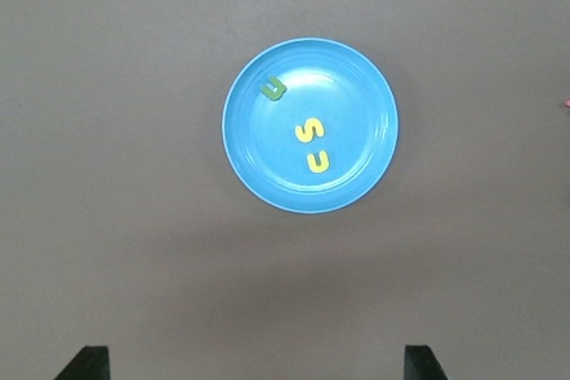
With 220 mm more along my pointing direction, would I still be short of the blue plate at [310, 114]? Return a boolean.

true

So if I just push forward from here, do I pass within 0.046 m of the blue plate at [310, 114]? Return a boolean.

false

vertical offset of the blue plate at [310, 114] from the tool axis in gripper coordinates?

up: 88 mm

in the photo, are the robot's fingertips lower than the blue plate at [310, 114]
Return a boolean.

true

